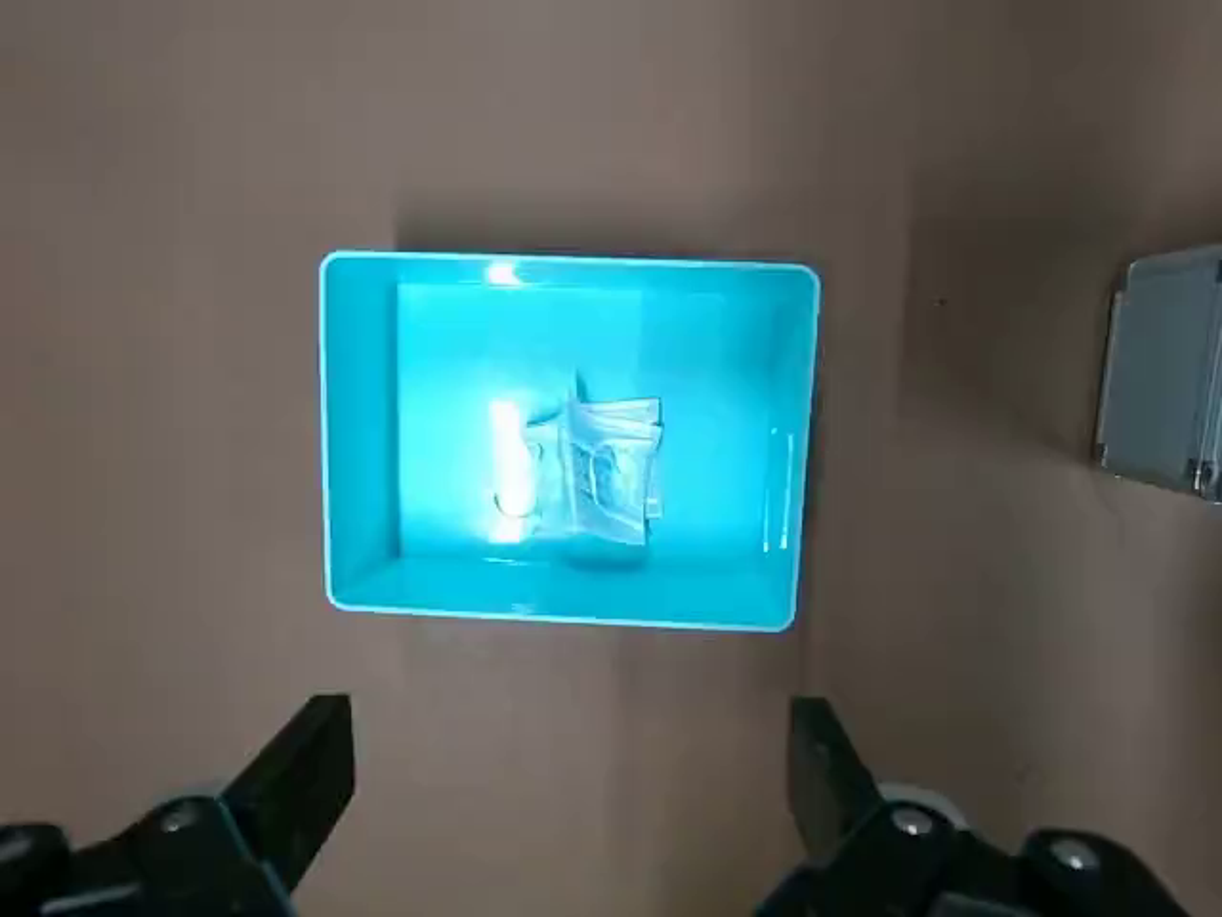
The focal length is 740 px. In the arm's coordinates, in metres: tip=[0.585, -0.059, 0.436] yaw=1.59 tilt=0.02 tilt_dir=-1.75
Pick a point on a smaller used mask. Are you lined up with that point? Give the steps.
Smaller used mask: pixel (608, 470)
Going straight down, the gripper lands at: (625, 467)
Offset right in the picture: about -0.014 m
Offset up in the picture: about -0.002 m
Picture right, in the arm's axes = (cos(yaw), sin(yaw)) = (cos(1.59), sin(1.59)) = (-0.019, 1.000)
Picture up, in the arm's axes = (-sin(yaw), cos(yaw)) = (-1.000, -0.019)
Move = offset right * picture right + offset up * picture up = -0.014 * (-0.019, 1.000) + (-0.002) * (-1.000, -0.019) = (0.002, -0.014) m
Goal = tip + move = (0.585, -0.059) + (0.002, -0.014) = (0.587, -0.073) m
Length of the move = sqrt(0.002^2 + (-0.014)^2) = 0.014 m
Lined up (within 0.02 m)? 0.014 < 0.02, so yes
